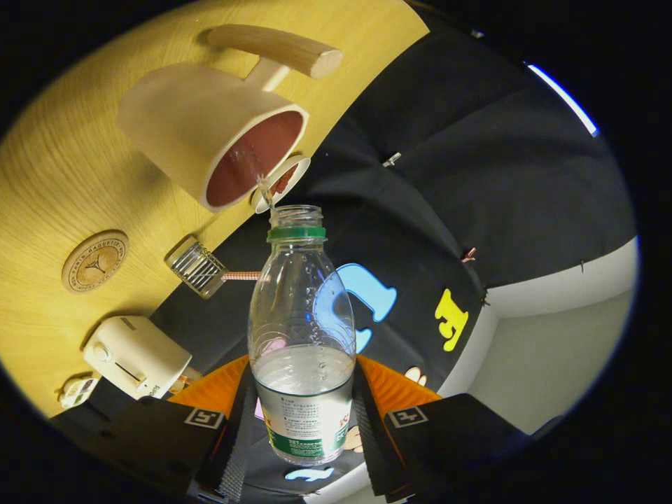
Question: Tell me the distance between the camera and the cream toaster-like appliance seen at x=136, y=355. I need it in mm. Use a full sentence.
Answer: The scene depth at the cream toaster-like appliance seen at x=136, y=355 is 199 millimetres.

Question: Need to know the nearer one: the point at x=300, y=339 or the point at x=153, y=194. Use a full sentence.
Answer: Of the point at x=300, y=339 and the point at x=153, y=194, the shallower in depth is the point at x=300, y=339.

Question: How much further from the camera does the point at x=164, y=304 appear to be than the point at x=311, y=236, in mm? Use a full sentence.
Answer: The camera's distance to the point at x=164, y=304 is greater than its distance to the point at x=311, y=236 by 367 millimetres.

